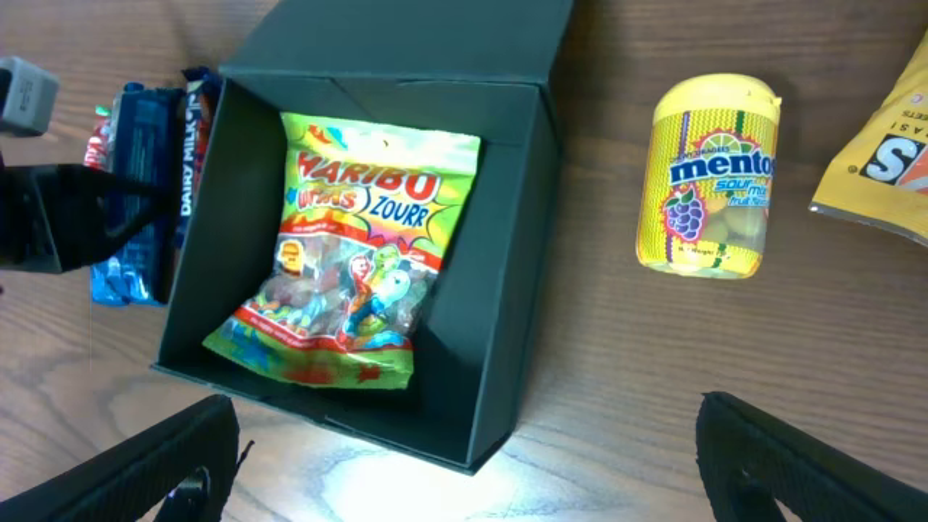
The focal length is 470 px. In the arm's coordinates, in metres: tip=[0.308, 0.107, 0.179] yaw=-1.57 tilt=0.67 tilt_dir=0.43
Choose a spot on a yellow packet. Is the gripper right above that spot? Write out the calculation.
Yellow packet: pixel (872, 193)
Going straight down, the gripper lands at: (564, 373)
Error right in the image: about 0.151 m
Error up in the image: about 0.089 m
Image right, in the arm's axes = (cos(yaw), sin(yaw)) = (cos(-1.57), sin(-1.57)) = (0.001, -1.000)
Image up, in the arm's axes = (-sin(yaw), cos(yaw)) = (1.000, 0.001)
Move = error right * image right + error up * image up = 0.151 * (0.001, -1.000) + 0.089 * (1.000, 0.001) = (0.089, -0.151) m
New position = tip + move = (0.308, 0.107) + (0.089, -0.151) = (0.397, -0.044) m
Distance to move = sqrt(0.089^2 + (-0.151)^2) = 0.175 m
Lined up (within 0.02 m)? 0.175 >= 0.02, so no
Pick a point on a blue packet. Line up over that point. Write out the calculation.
Blue packet: pixel (126, 282)
Going straight down, the gripper lands at: (564, 373)
Error right in the image: about -0.324 m
Error up in the image: about 0.058 m
Image right, in the arm's axes = (cos(yaw), sin(yaw)) = (cos(-1.57), sin(-1.57)) = (0.001, -1.000)
Image up, in the arm's axes = (-sin(yaw), cos(yaw)) = (1.000, 0.001)
Move = error right * image right + error up * image up = -0.324 * (0.001, -1.000) + 0.058 * (1.000, 0.001) = (0.058, 0.324) m
New position = tip + move = (0.308, 0.107) + (0.058, 0.324) = (0.366, 0.431) m
Distance to move = sqrt(0.058^2 + 0.324^2) = 0.329 m
Lined up before moving (within 0.02 m)? 0.329 >= 0.02, so no
